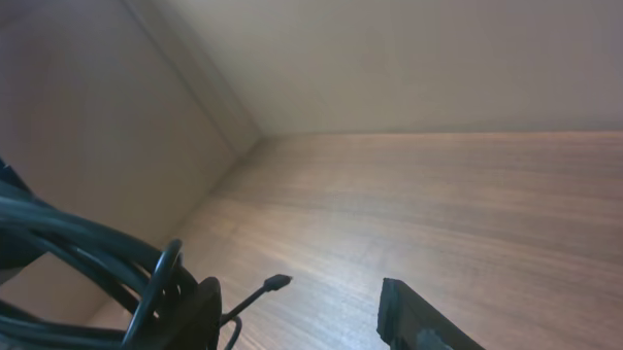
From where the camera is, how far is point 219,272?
713 mm

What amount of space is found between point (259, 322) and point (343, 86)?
52.5cm

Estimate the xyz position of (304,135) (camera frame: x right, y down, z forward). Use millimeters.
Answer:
(-20, -118, 994)

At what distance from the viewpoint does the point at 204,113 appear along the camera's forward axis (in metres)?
0.997

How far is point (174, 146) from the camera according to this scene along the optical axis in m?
0.949

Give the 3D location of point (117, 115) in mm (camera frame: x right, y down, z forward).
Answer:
(-508, -155, 857)

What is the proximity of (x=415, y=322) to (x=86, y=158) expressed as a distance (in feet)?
3.123

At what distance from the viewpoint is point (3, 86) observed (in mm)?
720

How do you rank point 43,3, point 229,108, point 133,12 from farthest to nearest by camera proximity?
point 229,108, point 133,12, point 43,3

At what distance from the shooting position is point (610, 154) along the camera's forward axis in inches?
18.78

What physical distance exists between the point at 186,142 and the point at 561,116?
88.0cm

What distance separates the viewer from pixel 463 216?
1.703ft

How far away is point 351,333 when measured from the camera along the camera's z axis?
1.535ft

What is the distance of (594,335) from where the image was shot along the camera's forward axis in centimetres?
34.2

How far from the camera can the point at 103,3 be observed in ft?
2.712

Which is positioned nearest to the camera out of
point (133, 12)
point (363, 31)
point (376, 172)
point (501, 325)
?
point (501, 325)

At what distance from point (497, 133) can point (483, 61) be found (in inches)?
5.46

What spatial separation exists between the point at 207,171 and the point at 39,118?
0.424 m

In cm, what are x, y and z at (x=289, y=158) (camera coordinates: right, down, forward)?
(-6.2, -4.8, 93.4)

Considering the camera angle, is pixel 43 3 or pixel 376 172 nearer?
pixel 376 172

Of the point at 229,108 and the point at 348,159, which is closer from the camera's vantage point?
the point at 348,159

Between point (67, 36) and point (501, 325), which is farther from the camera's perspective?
point (67, 36)

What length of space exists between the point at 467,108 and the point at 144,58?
812 mm
